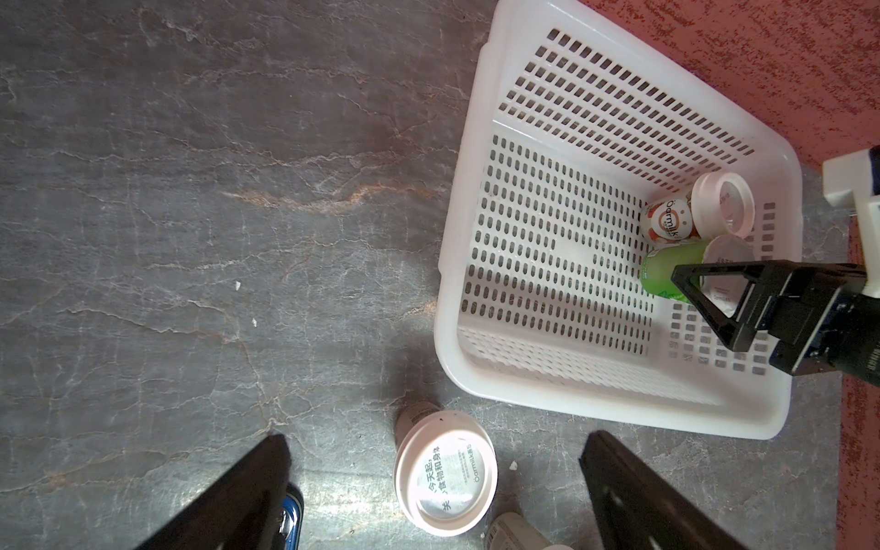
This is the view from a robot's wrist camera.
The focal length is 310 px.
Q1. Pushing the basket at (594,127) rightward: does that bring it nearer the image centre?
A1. no

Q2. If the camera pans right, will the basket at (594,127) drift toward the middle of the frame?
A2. yes

